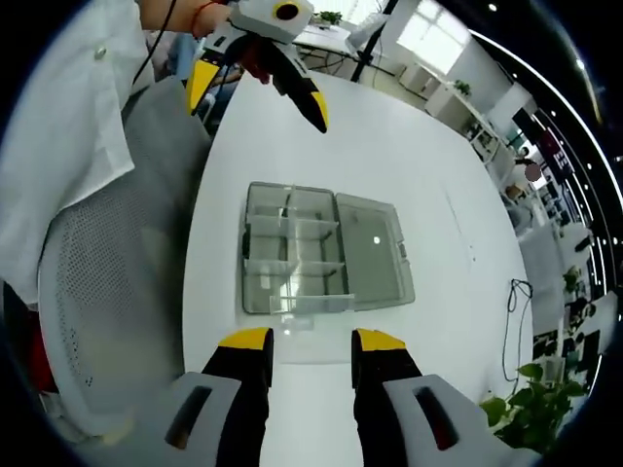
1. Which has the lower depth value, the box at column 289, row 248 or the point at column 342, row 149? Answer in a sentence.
Comparing the box at column 289, row 248 with the point at column 342, row 149, the nearer to the camera is the box at column 289, row 248.
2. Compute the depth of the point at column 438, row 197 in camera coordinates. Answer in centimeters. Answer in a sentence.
From where the picture was taken, the point at column 438, row 197 is about 44.6 centimeters away.
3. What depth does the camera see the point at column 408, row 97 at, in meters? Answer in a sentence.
Relative to the camera, the point at column 408, row 97 sits at a depth of 2.933 meters.
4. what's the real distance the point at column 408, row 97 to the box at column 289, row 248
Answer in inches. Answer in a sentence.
Taking depth into account, the point at column 408, row 97 and the box at column 289, row 248 are 166.1 inches apart.
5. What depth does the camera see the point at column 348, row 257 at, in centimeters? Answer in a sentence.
In camera coordinates, the point at column 348, row 257 has a depth of 26.8 centimeters.
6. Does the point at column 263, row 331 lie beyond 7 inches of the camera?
No.
